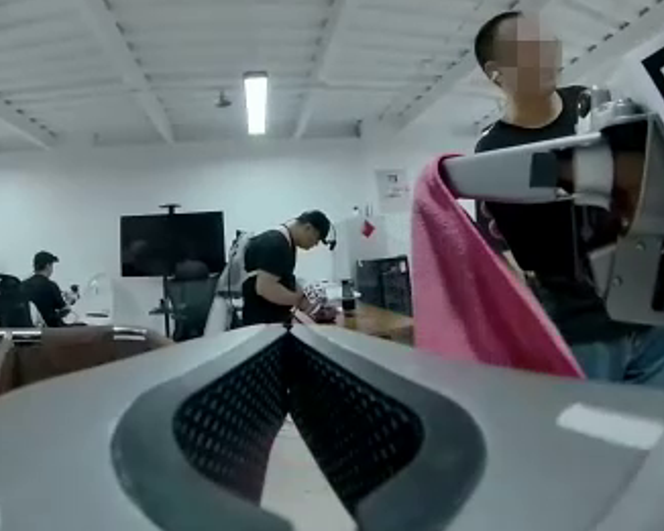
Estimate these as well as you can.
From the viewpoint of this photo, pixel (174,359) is 84 millimeters away.
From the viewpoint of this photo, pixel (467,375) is 82 millimeters away.
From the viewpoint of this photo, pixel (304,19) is 1873 millimeters away.
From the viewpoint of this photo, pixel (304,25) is 1935 millimeters away.
